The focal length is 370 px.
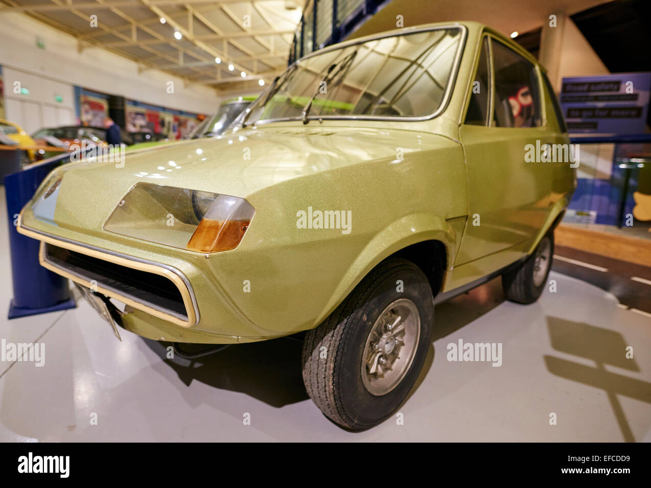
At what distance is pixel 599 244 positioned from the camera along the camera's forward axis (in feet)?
16.1

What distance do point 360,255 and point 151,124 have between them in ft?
74.8

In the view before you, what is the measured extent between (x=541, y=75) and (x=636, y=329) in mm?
2047

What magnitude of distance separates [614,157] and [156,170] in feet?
17.8

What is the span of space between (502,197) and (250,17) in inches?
636

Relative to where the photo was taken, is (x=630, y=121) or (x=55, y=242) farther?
(x=630, y=121)

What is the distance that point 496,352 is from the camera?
237cm

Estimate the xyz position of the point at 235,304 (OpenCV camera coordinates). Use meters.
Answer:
(-0.27, 0.18, 1.12)

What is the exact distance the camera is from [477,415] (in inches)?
69.2

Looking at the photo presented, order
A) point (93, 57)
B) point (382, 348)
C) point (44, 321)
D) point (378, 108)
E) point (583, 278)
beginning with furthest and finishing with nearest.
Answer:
point (93, 57), point (583, 278), point (44, 321), point (378, 108), point (382, 348)

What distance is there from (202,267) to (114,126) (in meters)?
2.86

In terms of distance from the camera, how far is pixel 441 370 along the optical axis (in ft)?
7.01

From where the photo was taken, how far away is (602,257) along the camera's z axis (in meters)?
4.80

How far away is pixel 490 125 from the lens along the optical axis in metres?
2.11

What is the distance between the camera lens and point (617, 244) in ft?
15.3

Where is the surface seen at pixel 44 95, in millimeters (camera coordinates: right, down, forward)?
(-10950, -5805, 14477)

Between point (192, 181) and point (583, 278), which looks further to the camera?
point (583, 278)

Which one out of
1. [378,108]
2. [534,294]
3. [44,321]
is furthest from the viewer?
[534,294]

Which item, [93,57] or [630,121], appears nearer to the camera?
[630,121]

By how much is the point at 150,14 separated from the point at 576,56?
1420 cm

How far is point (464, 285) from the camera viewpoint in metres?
2.19

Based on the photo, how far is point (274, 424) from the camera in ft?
5.46

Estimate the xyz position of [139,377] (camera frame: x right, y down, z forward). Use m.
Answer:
(-0.99, 0.71, 1.98)
